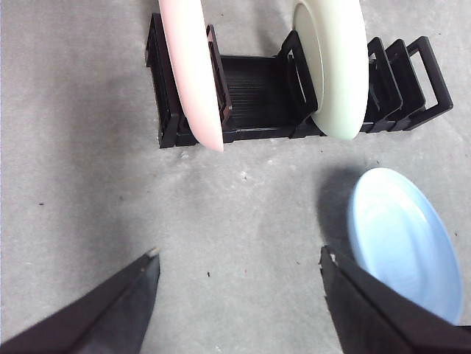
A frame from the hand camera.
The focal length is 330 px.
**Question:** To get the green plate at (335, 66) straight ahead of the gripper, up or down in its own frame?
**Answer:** It's up in the gripper's frame.

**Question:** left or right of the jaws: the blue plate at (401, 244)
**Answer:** Hmm, right.

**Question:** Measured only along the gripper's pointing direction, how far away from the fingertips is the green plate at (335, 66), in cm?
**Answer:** 22.0 centimetres or so.

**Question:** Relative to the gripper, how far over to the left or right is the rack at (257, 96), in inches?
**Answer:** Just about 0.9 inches to the right.

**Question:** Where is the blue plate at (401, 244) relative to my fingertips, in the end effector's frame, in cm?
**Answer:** Using the gripper's own axes, the move from the fingertips to the blue plate at (401, 244) is 22.0 centimetres to the right, 17.7 centimetres down and 29.6 centimetres forward.

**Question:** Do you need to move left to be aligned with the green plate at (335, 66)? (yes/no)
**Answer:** no

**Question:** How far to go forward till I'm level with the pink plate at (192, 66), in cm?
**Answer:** 15.2 centimetres forward.

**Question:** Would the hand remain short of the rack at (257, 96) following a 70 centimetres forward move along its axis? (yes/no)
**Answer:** no

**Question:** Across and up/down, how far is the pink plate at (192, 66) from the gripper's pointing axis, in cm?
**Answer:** Go 3.6 centimetres to the left and 6.1 centimetres up.

